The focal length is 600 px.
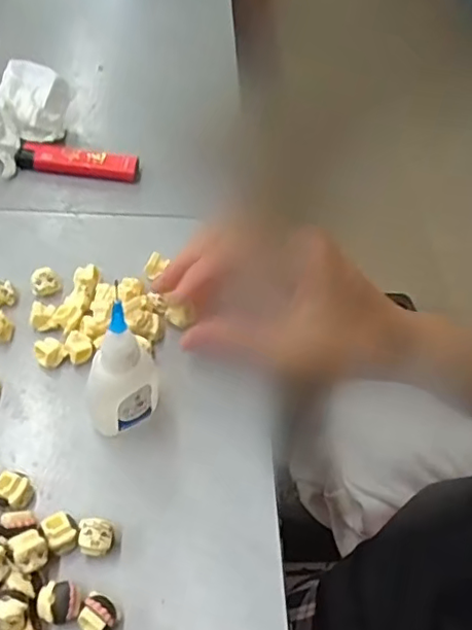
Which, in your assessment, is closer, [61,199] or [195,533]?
[195,533]

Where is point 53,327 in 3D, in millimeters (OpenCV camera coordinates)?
(-99, 7, 323)

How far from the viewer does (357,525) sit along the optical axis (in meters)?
0.763

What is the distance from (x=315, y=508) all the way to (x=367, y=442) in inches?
5.04

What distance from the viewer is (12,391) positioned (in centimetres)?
30.3

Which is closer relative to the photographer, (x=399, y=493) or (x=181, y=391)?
(x=181, y=391)

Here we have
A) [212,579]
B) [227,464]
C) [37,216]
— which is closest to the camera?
[212,579]

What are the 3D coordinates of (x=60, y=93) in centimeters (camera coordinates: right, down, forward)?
(-12.2, -15.3, 41.9)

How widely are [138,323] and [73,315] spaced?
36 millimetres

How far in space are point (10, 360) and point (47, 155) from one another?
0.511 ft

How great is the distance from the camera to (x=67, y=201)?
39.2 cm

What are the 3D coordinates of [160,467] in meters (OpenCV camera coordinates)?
(-0.037, 0.074, 0.288)

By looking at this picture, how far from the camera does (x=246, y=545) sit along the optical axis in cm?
27.0

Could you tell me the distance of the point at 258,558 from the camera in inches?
10.55

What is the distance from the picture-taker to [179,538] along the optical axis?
0.879 feet

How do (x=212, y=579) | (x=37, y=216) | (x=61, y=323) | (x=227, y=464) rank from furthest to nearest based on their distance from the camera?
(x=37, y=216) → (x=61, y=323) → (x=227, y=464) → (x=212, y=579)

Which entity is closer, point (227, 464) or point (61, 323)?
point (227, 464)

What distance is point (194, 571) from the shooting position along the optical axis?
0.853 feet

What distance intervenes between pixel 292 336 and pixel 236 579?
4.74 inches

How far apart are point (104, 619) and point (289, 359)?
0.152m

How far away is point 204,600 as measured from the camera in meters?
0.253

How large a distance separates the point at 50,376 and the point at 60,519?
8.3cm

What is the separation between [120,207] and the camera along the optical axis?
1.291ft
